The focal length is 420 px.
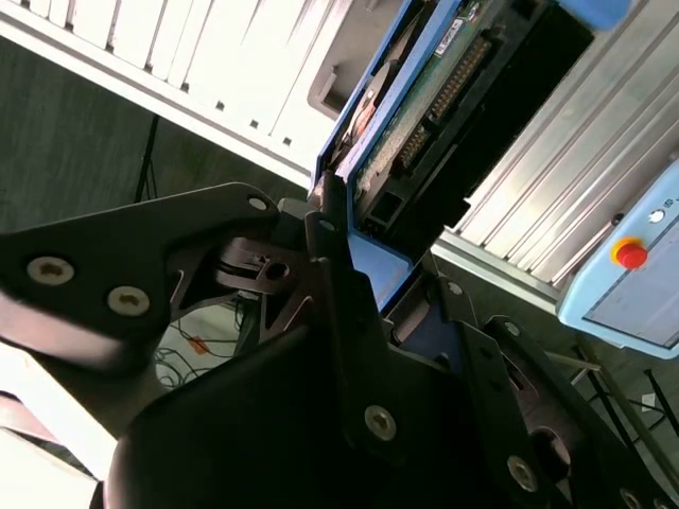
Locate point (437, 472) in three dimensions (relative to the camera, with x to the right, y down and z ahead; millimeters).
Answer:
(16, 36, 69)

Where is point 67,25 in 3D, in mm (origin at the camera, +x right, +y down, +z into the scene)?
(-269, -225, 413)

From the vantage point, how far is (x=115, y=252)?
76mm

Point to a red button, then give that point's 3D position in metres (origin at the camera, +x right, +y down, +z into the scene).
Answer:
[631, 255], at (0.336, 0.003, 0.476)

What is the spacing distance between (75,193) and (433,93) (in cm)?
158.1

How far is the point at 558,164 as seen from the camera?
481 mm

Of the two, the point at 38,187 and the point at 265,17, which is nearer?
the point at 265,17

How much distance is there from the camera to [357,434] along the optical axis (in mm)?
64

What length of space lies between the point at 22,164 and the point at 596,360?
2155 mm

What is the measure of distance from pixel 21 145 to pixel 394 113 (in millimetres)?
1591

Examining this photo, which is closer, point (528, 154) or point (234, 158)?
point (528, 154)

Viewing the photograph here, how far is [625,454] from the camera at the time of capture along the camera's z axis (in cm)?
9.4

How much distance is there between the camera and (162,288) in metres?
0.073

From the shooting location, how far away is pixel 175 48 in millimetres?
422

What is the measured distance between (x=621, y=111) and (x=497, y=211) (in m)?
0.164

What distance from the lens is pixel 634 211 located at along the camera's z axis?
0.469 m

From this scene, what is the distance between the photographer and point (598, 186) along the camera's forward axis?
49.4cm

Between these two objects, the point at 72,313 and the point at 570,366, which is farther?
the point at 570,366
